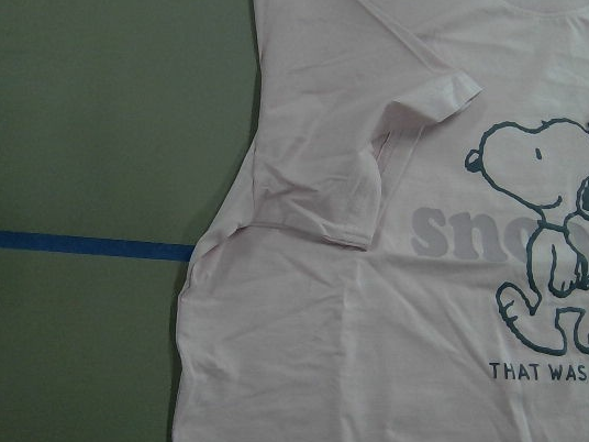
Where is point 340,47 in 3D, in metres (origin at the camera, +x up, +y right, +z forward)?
(0.123, 0.032, 0.363)

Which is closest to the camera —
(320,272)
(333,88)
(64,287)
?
(64,287)

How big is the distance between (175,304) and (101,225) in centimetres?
6.4

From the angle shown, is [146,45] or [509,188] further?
[509,188]

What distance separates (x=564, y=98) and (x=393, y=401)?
0.262 m

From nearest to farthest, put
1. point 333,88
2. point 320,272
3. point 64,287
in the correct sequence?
point 64,287 < point 320,272 < point 333,88

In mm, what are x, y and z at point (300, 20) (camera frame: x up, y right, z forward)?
(142, 4, 361)

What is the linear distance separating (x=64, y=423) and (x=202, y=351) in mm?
82

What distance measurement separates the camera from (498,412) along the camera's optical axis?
328 millimetres

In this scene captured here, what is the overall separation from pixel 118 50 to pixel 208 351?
200 mm

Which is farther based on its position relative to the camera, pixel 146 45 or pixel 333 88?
pixel 333 88

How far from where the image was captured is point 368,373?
31.6 cm

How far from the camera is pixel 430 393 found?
322mm

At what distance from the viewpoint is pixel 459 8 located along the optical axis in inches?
15.45

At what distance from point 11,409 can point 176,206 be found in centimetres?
14.2

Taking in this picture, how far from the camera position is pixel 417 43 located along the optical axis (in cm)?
37.7

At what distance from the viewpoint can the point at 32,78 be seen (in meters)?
0.311

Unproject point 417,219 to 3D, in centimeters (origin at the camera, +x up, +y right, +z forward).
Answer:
(0.1, 8.2, 34.5)

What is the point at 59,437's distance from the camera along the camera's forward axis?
0.896 ft

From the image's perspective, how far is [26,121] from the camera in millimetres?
305

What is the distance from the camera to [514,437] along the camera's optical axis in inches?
12.83

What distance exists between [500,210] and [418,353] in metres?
0.117

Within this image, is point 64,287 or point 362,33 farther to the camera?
point 362,33
